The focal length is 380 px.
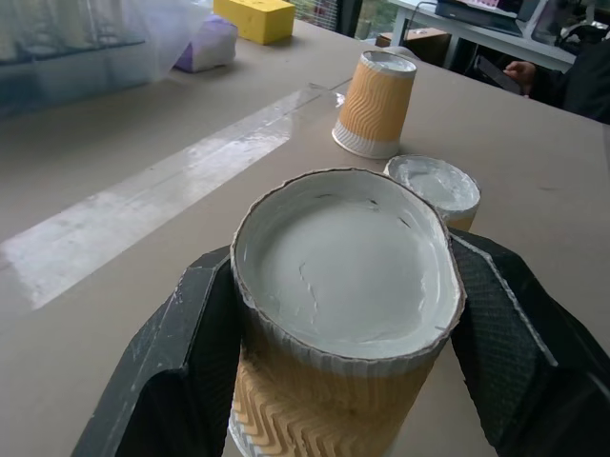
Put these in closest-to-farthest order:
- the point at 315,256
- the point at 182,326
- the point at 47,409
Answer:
1. the point at 182,326
2. the point at 315,256
3. the point at 47,409

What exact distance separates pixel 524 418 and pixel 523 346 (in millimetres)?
13

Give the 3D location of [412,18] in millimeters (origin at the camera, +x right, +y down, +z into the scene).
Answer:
(357, -709, 1248)

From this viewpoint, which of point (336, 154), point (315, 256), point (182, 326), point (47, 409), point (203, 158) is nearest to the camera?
point (182, 326)

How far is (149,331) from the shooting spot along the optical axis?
0.066 meters

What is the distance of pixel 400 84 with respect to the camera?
1.090 ft

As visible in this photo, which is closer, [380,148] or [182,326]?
[182,326]

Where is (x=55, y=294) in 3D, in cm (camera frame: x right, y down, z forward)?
(-12.9, 3.3, 19.3)

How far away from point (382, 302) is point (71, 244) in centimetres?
20.8

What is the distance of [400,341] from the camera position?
7.4 centimetres

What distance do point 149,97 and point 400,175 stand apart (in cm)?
29.4

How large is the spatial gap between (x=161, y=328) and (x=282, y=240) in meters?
0.036

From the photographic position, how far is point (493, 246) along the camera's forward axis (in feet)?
0.274

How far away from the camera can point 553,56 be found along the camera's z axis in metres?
1.081

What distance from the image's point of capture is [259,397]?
9.0 cm

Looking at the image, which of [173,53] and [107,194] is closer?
[107,194]

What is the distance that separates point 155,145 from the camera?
319 mm

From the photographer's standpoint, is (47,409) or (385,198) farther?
(47,409)

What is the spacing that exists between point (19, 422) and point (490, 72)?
103.6 centimetres

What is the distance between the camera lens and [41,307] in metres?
0.186

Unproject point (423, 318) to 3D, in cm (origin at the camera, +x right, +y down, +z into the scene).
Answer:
(2.4, 1.8, 7.8)

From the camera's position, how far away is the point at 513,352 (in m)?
0.064

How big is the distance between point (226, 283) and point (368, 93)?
30.2 centimetres
